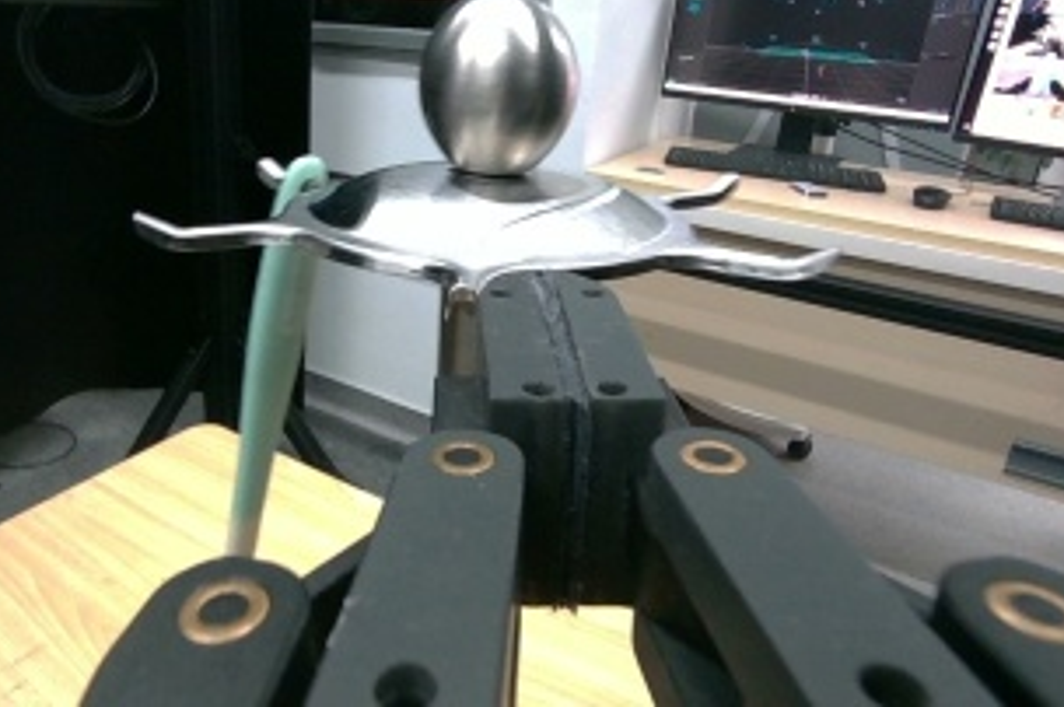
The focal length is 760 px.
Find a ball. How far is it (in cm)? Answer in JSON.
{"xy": [498, 82], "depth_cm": 14.5}
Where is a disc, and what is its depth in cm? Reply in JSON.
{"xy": [488, 225], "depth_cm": 14.2}
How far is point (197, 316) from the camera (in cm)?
182.1
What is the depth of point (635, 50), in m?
1.614
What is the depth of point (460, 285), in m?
0.125
